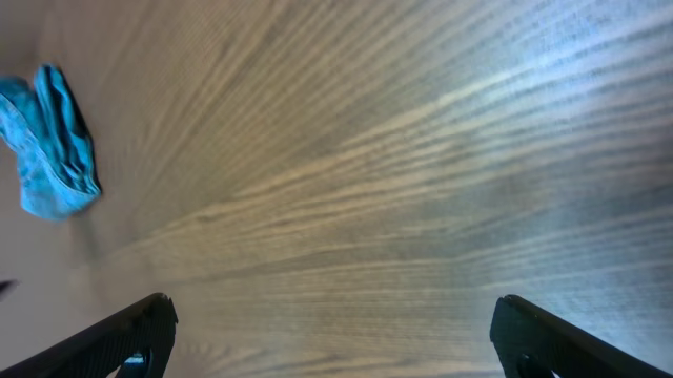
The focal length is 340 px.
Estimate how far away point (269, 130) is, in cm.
27.8
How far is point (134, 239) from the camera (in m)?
0.509
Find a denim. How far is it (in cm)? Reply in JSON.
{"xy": [43, 129], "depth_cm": 55.0}
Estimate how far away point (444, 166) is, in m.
0.197
